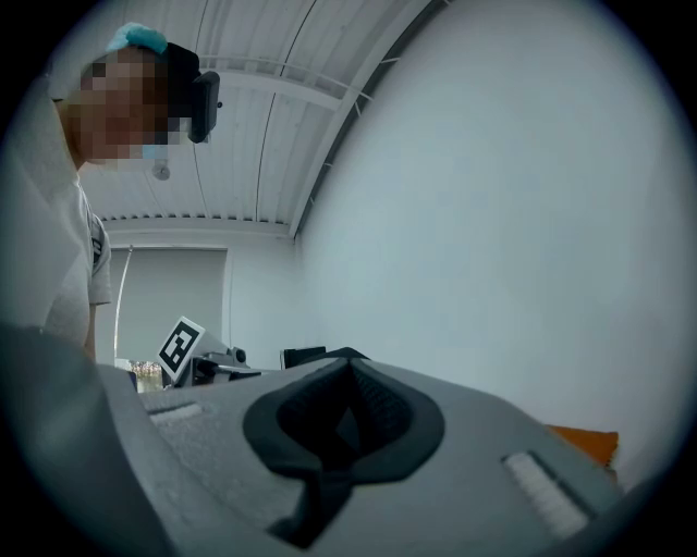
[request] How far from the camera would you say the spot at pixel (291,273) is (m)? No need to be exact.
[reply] Estimated at 2.33 m.
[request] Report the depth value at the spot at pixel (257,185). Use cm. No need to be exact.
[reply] Roughly 168 cm from the viewpoint.
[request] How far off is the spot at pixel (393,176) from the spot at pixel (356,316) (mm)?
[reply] It's about 890 mm.
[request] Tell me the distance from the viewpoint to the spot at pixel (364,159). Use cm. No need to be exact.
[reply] It's about 104 cm away.
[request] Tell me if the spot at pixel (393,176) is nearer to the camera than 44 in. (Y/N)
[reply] Y
